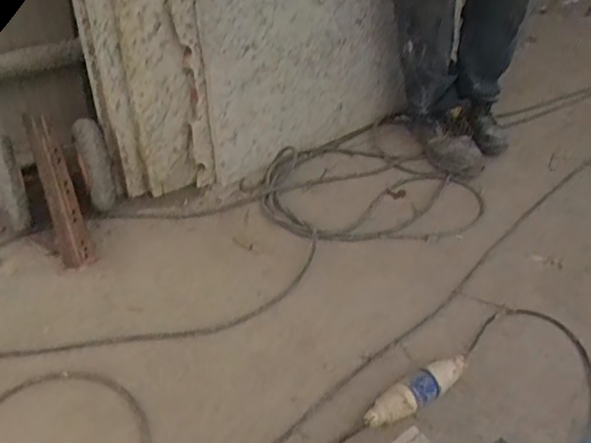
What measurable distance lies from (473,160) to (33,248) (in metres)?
1.023

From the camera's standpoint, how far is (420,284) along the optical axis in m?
1.118

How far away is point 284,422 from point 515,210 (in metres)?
0.817

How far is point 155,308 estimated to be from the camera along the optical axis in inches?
38.48

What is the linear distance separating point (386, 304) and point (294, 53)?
582 mm

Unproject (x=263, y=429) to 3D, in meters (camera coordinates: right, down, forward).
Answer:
(-0.047, 0.310, 0.823)

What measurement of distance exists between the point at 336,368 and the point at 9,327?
545mm

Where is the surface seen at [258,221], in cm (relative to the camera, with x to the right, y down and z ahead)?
(-7.7, -0.1, 116.0)

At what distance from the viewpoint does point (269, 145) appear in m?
1.323

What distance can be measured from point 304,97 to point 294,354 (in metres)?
0.637

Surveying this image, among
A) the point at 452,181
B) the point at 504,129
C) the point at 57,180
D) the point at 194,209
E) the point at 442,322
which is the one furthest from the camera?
the point at 504,129

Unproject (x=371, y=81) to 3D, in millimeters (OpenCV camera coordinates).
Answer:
(195, -357, 1412)

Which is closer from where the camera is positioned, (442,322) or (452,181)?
(442,322)

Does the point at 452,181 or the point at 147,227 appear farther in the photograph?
the point at 452,181

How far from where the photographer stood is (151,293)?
0.996 metres

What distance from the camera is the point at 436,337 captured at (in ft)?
3.137

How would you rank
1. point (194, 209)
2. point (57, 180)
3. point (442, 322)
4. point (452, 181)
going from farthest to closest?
point (452, 181), point (194, 209), point (57, 180), point (442, 322)

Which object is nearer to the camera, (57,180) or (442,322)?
(442,322)

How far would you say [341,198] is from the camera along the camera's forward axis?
1.279 m

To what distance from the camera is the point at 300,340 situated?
944 mm

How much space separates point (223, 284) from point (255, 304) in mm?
75

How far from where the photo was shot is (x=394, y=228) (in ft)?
4.081

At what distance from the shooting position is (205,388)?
0.857m
